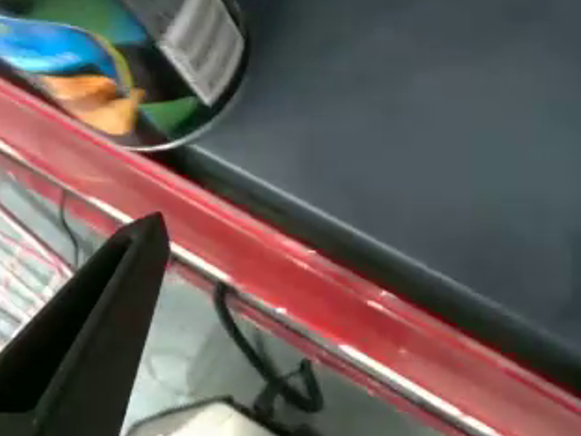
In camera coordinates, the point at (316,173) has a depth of 0.192 m.
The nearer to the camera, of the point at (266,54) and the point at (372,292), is the point at (372,292).
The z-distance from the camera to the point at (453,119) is 0.189 m.
